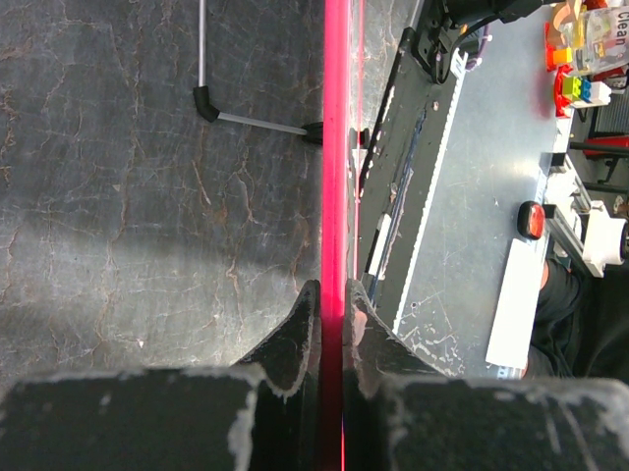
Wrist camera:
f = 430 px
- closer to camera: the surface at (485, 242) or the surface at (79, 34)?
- The surface at (79, 34)
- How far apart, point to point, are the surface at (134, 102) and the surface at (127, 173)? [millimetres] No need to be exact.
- 46 mm
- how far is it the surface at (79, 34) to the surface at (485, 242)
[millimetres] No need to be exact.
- 574 mm
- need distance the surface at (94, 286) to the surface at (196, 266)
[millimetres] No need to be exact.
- 68 mm
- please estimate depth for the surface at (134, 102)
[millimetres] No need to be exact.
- 280 mm
